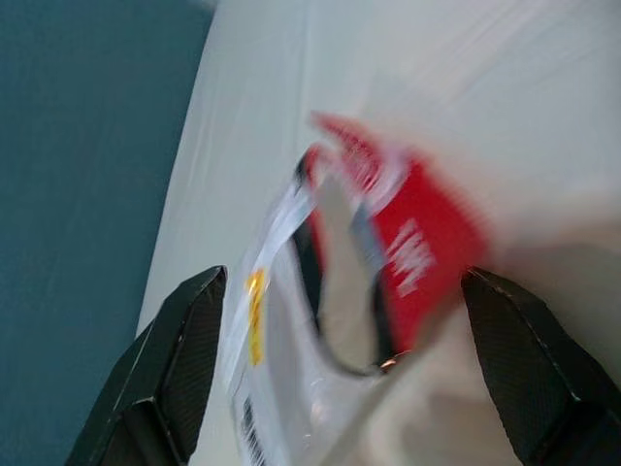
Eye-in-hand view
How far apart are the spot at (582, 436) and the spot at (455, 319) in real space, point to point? The distance separating the spot at (582, 436) and the spot at (455, 319) is roughly 4.3 centimetres.
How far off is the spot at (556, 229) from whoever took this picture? The spot at (556, 229) lies at roughly 9.2 centimetres from the camera.
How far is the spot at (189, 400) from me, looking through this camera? Seen from the camera, the spot at (189, 400) lies at a depth of 7.7 centimetres.
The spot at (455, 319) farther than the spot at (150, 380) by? Subtracting the depth of the spot at (150, 380) from that of the spot at (455, 319) gives 4.0 centimetres.
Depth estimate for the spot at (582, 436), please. Seen from the camera, the spot at (582, 436) lies at a depth of 6.7 centimetres.
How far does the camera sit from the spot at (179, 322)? The z-distance from the camera to the spot at (179, 322) is 7.9 centimetres.
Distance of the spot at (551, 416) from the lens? The spot at (551, 416) lies at roughly 7.0 centimetres from the camera.
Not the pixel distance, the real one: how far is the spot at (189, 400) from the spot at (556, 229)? Measured point to point, the spot at (189, 400) and the spot at (556, 229) are 8.9 centimetres apart.
